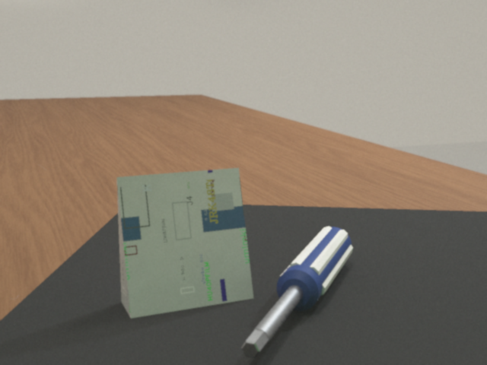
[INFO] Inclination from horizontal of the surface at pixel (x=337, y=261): 67°
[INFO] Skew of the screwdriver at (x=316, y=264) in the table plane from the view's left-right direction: 69°
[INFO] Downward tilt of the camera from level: 13°
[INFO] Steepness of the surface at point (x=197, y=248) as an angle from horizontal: 72°
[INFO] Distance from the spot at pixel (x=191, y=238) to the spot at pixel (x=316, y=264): 0.057 meters
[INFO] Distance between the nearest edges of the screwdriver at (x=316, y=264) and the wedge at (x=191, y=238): 0.014 meters
